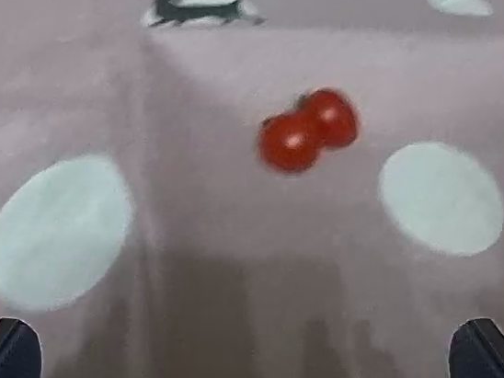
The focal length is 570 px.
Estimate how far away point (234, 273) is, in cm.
23.0
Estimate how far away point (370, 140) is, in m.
0.295
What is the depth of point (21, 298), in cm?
19.6
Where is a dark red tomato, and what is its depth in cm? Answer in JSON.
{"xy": [326, 106], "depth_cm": 27.7}
